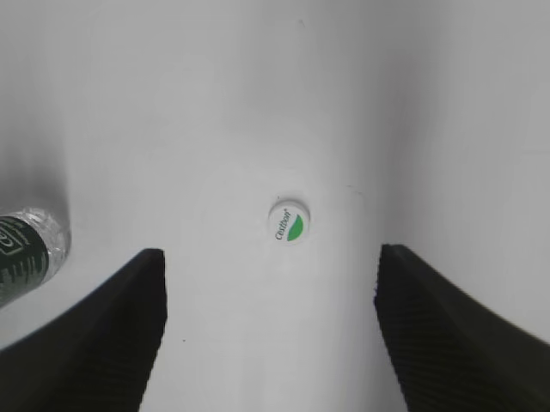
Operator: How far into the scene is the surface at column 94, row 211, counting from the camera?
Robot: Maybe 33 centimeters.
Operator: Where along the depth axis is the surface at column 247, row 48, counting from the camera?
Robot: Its depth is about 29 centimeters.
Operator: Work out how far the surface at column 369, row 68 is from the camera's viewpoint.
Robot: Estimated at 29 centimeters.
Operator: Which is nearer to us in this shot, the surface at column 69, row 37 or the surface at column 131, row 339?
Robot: That's the surface at column 131, row 339.
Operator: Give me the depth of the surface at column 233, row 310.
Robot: It's roughly 33 centimeters from the lens.
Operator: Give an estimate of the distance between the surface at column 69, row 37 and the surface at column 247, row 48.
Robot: Just about 13 centimeters.
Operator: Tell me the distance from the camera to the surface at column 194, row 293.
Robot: The depth is 33 centimeters.
